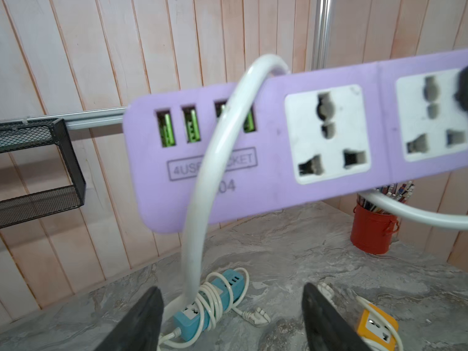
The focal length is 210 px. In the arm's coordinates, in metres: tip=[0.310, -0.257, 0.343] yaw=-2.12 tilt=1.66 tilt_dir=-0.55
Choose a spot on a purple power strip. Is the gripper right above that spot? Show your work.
Purple power strip: at (261, 152)
Spot straight below the gripper: (232, 292)
Error right in the picture ≈ 0.016 m
Error up in the picture ≈ 0.009 m
Picture right, in the arm's axes = (cos(yaw), sin(yaw)) = (cos(-2.12), sin(-2.12)) = (-0.522, -0.853)
Picture up, in the arm's axes = (-sin(yaw), cos(yaw)) = (0.853, -0.522)
Move = error right × picture right + error up × picture up = 0.016 × (-0.522, -0.853) + 0.009 × (0.853, -0.522) = (-0.001, -0.018) m
Goal = tip + move = (0.310, -0.257) + (-0.001, -0.018) = (0.309, -0.275) m
Length of the move = √((-0.001)² + (-0.018)²) = 0.018 m
Lined up (within 0.02 m)? 0.018 < 0.02, so yes
